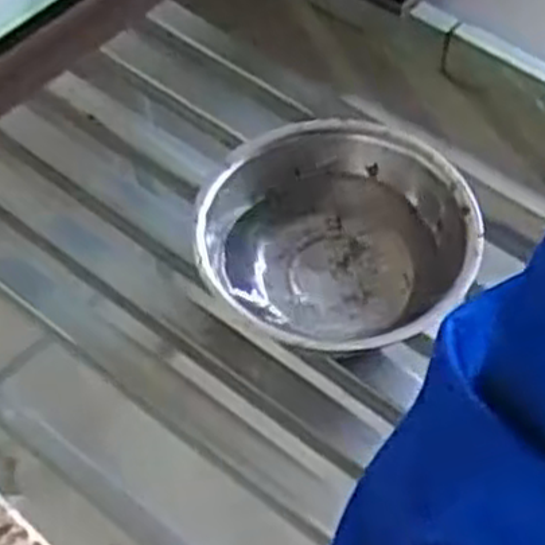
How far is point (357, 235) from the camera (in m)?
0.693
